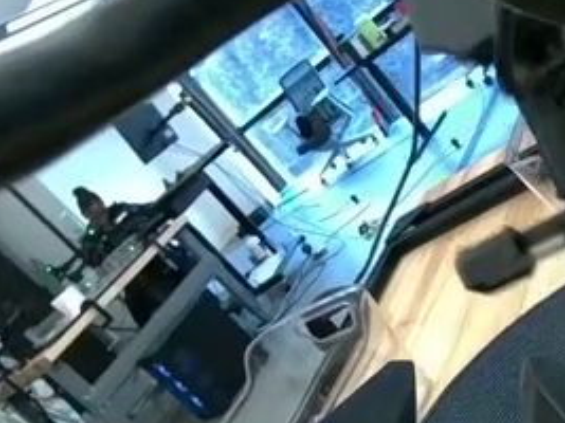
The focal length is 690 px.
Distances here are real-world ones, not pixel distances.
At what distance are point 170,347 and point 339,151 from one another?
2.443 m

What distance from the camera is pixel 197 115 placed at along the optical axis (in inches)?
202.12

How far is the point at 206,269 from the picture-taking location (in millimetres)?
3987

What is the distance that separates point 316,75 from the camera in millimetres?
5365

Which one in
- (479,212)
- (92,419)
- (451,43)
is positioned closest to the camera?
(451,43)

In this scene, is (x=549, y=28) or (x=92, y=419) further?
(x=92, y=419)

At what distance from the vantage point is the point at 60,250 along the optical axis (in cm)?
432.2

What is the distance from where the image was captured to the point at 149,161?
457.9 centimetres

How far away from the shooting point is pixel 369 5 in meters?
4.977

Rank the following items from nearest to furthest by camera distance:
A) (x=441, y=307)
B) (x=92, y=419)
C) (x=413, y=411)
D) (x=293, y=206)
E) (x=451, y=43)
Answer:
1. (x=413, y=411)
2. (x=451, y=43)
3. (x=441, y=307)
4. (x=92, y=419)
5. (x=293, y=206)

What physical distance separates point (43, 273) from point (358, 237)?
176.7cm

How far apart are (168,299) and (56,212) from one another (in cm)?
100.1

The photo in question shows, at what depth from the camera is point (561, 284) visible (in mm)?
552

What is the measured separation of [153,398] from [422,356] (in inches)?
129.79

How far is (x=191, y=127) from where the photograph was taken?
4.985 meters

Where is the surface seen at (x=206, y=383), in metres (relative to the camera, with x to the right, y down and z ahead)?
(-0.376, 0.880, 3.547)

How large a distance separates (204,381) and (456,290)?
3006mm

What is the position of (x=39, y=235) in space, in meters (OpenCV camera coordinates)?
(-1.386, 0.156, 4.310)

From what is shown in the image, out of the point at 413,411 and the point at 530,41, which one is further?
the point at 530,41

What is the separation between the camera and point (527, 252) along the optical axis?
0.318 metres

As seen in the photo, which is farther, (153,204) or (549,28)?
(153,204)

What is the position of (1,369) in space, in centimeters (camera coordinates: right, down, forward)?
(-138.8, 80.2, 367.8)

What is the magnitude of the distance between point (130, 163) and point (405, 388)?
14.886 ft
